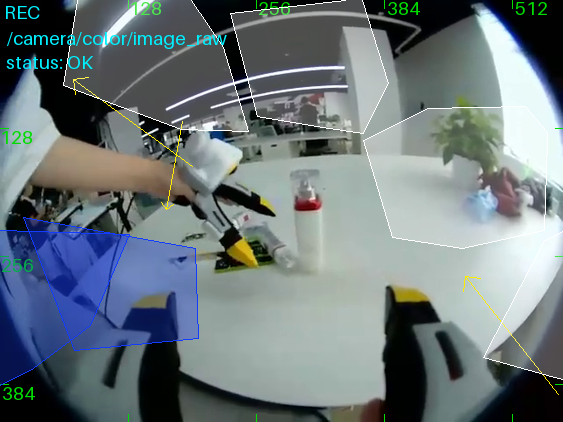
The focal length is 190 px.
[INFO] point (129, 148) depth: 3.186 metres
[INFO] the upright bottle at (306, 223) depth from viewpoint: 0.253 metres
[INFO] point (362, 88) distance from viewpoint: 1.976 metres
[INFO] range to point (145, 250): 0.418 metres
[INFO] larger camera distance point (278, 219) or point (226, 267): point (278, 219)
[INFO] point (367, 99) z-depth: 2.042 metres
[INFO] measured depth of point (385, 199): 0.486 metres
